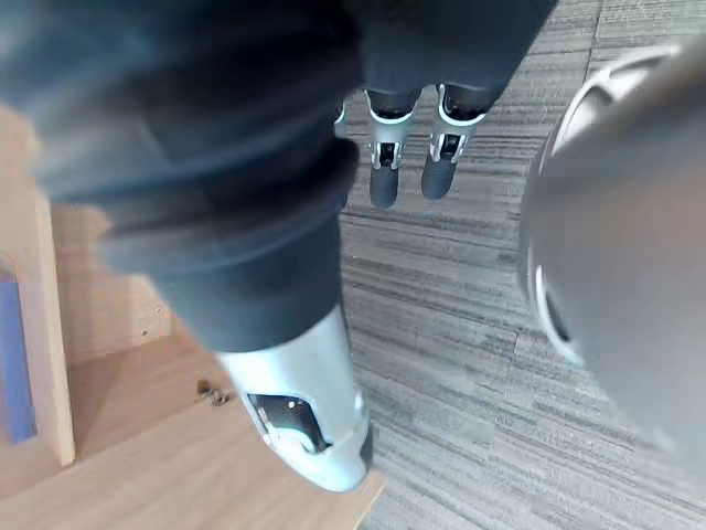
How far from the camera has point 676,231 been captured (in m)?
0.102

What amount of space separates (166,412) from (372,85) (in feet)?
2.666

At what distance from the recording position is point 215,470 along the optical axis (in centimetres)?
62.3

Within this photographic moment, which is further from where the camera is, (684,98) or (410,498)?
(410,498)

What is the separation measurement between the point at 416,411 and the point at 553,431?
244 mm

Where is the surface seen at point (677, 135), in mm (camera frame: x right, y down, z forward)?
(104, -44, 102)

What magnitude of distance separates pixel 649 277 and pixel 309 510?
0.666 m

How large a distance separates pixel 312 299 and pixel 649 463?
2.252 ft

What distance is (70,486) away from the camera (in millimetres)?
529

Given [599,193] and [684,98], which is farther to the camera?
[599,193]

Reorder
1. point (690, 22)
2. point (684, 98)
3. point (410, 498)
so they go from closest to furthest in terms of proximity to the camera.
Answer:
point (684, 98) → point (690, 22) → point (410, 498)

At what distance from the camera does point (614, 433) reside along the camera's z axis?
1.662 feet

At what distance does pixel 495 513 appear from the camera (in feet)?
2.085

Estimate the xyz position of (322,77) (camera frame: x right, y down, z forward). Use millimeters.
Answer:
(-3, -28, 47)

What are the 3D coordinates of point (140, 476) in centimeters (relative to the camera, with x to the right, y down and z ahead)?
(-34.6, 34.2, 57.6)

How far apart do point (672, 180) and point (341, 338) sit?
0.118 m

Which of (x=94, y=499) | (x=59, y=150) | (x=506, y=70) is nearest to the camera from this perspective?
(x=59, y=150)

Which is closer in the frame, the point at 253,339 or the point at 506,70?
the point at 253,339

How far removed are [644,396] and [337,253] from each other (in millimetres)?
139

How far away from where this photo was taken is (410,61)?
0.214ft

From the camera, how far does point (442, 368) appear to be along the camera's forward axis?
650mm

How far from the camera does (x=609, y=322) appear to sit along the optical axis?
12.9 centimetres

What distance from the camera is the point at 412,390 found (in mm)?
698
